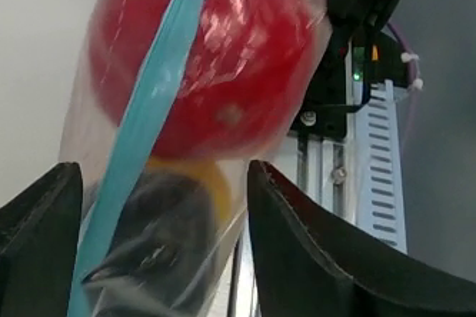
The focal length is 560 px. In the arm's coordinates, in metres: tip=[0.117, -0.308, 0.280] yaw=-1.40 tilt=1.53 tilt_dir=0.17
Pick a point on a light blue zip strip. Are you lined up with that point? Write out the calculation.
Light blue zip strip: at (162, 69)
Going straight down, the gripper lands at: (160, 190)
Gap right in the picture ≈ -0.002 m
Gap up in the picture ≈ 0.016 m
Picture right, in the arm's axes = (cos(yaw), sin(yaw)) = (cos(-1.40), sin(-1.40)) = (0.170, -0.985)
Picture up, in the arm's axes = (-sin(yaw), cos(yaw)) = (0.985, 0.170)
Move = gap right · picture right + gap up · picture up = -0.002 · (0.170, -0.985) + 0.016 · (0.985, 0.170) = (0.015, 0.005) m
Goal = tip + move = (0.117, -0.308) + (0.015, 0.005) = (0.132, -0.303) m
Length of the move = √(0.015² + 0.005²) = 0.016 m
Lined up (within 0.02 m)? 0.016 < 0.02, so yes
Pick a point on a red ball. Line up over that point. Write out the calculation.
Red ball: at (252, 62)
Going straight down, the gripper lands at: (160, 190)
Gap right in the picture ≈ 0.022 m
Gap up in the picture ≈ 0.025 m
Picture right, in the arm's axes = (cos(yaw), sin(yaw)) = (cos(-1.40), sin(-1.40)) = (0.170, -0.985)
Picture up, in the arm's axes = (-sin(yaw), cos(yaw)) = (0.985, 0.170)
Move = gap right · picture right + gap up · picture up = 0.022 · (0.170, -0.985) + 0.025 · (0.985, 0.170) = (0.028, -0.017) m
Goal = tip + move = (0.117, -0.308) + (0.028, -0.017) = (0.145, -0.325) m
Length of the move = √(0.028² + (-0.017)²) = 0.033 m
Already lined up (within 0.02 m)? 0.033 ≥ 0.02, so no
